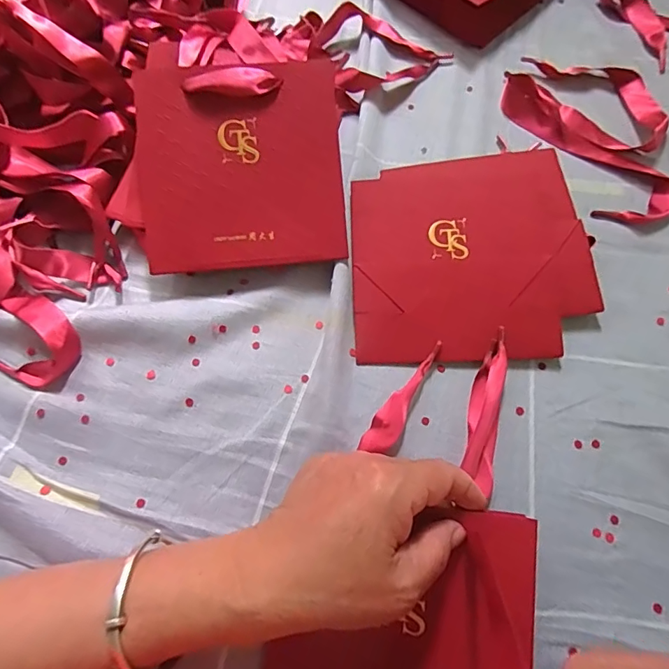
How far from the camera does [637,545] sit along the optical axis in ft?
0.909

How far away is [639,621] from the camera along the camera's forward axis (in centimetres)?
26.5

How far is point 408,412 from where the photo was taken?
0.306 metres

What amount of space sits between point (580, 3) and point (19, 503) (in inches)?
25.01

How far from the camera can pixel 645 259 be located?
34.3 cm

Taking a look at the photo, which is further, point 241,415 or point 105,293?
point 105,293

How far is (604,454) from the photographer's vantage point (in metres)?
0.295

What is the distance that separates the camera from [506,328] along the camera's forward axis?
312 millimetres

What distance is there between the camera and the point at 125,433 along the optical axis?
1.003 ft

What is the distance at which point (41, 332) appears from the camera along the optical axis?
31.1cm

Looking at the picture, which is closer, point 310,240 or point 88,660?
point 88,660

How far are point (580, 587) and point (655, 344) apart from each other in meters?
0.171

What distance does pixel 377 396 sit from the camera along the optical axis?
12.27 inches

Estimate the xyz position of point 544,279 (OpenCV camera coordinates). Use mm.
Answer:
(145, -38, 317)

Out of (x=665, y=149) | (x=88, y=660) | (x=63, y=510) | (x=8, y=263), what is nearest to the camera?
(x=88, y=660)

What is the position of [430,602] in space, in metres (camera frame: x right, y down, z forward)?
(0.053, 0.146, 0.258)

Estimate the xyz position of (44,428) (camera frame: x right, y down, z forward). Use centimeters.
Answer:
(-18.5, 5.9, 30.7)

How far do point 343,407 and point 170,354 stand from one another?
4.81 inches

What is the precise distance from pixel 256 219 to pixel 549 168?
0.743 feet

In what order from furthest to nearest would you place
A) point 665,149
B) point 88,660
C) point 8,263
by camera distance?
point 665,149, point 8,263, point 88,660

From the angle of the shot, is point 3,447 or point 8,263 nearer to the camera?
point 3,447

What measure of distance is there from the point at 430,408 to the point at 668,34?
17.39 inches

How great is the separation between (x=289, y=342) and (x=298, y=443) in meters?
0.070
